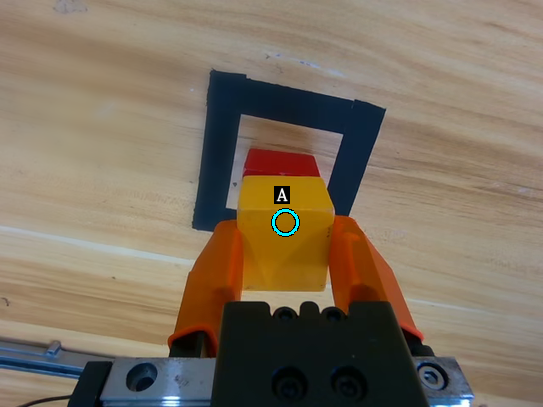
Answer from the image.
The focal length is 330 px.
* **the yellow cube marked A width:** 1.4 inches
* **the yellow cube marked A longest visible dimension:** 2.1 inches
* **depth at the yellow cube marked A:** 5.2 inches
